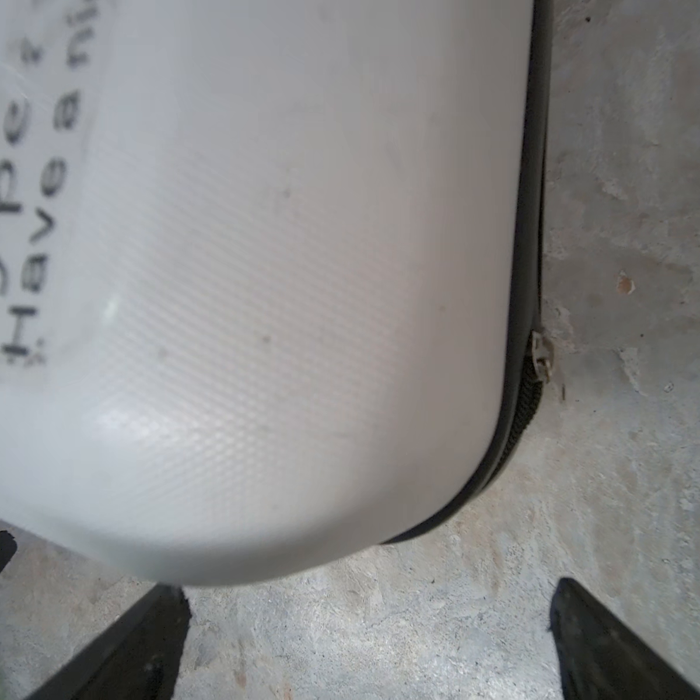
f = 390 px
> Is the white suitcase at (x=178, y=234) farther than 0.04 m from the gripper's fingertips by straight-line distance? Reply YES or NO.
YES
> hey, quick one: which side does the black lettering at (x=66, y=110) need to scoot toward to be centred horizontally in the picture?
Right
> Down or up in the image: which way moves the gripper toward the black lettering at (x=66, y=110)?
Up
